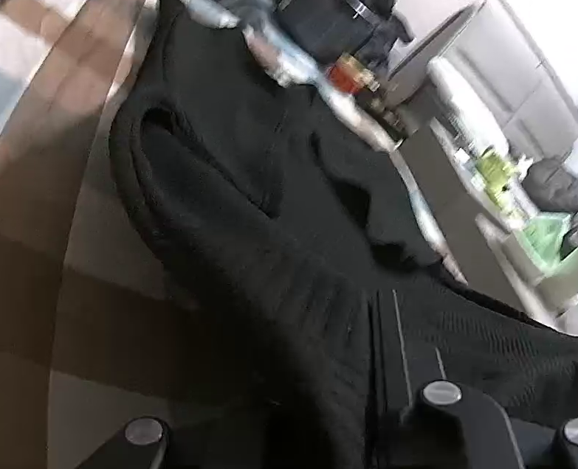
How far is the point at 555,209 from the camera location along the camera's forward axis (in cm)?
275.5

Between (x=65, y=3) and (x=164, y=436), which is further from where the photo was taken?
(x=65, y=3)

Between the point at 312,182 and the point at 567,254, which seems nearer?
the point at 312,182

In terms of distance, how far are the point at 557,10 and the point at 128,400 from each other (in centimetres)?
384.2

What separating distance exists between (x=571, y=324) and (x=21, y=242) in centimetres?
102.7

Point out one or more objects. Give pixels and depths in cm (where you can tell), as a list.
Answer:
- dark box [325, 17]: 145.0 cm
- sweater [257, 193]

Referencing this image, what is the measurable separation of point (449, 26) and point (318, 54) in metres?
1.896

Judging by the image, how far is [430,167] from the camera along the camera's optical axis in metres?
1.345

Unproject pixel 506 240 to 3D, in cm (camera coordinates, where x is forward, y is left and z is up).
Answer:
(91.4, -47.0, -2.0)

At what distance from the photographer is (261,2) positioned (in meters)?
1.509

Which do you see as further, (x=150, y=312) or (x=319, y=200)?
(x=319, y=200)

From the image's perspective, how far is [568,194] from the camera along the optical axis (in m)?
2.730

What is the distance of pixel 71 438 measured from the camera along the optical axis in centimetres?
19.0

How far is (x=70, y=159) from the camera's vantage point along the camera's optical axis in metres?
0.300

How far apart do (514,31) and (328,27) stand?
7.500ft

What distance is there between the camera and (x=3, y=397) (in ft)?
0.572

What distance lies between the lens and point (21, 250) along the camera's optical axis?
0.231 m

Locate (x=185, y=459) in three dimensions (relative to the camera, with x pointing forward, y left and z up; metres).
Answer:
(0.071, 0.019, -0.039)
